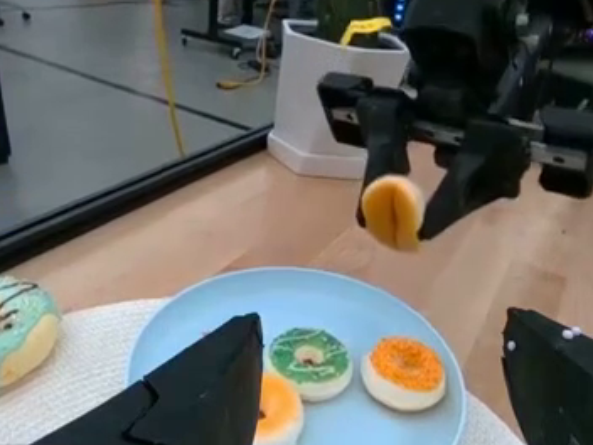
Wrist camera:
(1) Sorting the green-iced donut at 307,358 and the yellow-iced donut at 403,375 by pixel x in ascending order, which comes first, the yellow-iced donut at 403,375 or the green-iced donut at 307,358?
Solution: the green-iced donut
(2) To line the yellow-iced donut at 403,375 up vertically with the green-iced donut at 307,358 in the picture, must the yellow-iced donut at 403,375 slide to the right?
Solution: no
